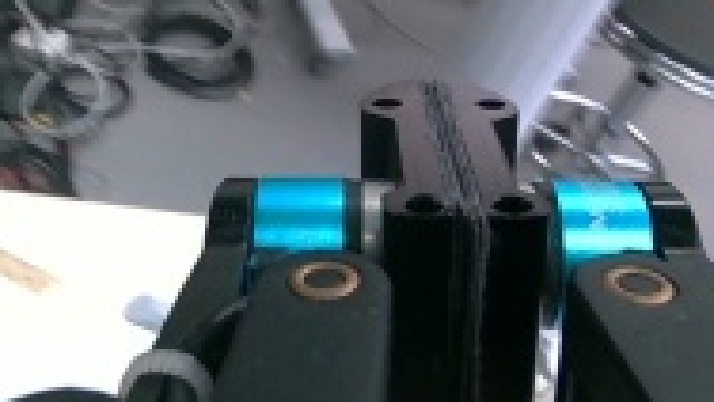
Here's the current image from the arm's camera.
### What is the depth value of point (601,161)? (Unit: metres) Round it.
Approx. 1.53 m

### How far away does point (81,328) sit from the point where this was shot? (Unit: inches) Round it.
Approx. 14 in

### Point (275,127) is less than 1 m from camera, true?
No

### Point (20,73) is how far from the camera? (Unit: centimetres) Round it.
Approx. 131 cm

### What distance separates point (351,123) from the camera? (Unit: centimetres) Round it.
Approx. 156 cm

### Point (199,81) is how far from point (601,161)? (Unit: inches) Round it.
Approx. 30 in

